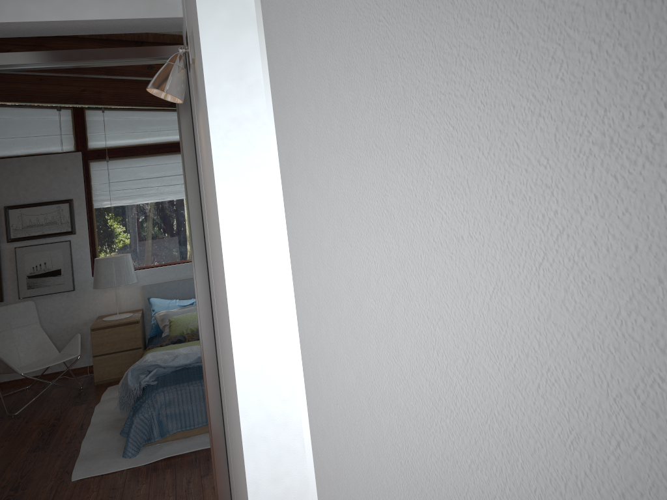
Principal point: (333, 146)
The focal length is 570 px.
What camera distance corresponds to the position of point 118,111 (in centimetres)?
611

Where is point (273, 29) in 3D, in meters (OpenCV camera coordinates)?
(-0.06, -0.12, 0.57)

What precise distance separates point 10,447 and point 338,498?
14.3 feet

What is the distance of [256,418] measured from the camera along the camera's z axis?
56.6 inches

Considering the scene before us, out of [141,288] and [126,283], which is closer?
[126,283]

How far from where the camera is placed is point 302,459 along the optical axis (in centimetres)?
146

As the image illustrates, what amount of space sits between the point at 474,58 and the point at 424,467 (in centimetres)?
22

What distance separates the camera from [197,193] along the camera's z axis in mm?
2215

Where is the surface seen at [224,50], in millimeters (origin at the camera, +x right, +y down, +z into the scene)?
(-293, -259, 1526)

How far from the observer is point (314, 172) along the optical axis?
0.46 metres

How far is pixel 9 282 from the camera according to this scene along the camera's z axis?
18.2ft

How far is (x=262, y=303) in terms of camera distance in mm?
1476

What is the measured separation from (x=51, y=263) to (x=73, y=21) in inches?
168

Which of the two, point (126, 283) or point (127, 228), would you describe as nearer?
point (126, 283)

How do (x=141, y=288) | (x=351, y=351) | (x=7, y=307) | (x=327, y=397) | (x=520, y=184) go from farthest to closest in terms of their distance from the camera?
(x=141, y=288), (x=7, y=307), (x=327, y=397), (x=351, y=351), (x=520, y=184)

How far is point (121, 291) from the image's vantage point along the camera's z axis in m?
5.81

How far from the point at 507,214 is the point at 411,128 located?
0.27 feet

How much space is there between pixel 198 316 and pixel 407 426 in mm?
2024

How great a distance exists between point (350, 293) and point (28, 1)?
2133mm

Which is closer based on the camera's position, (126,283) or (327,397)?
(327,397)

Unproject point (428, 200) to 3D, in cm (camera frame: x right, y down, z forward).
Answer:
(4, 2, 26)

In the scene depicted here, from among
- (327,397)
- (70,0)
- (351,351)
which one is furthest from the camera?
(70,0)

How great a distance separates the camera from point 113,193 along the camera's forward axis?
598 cm
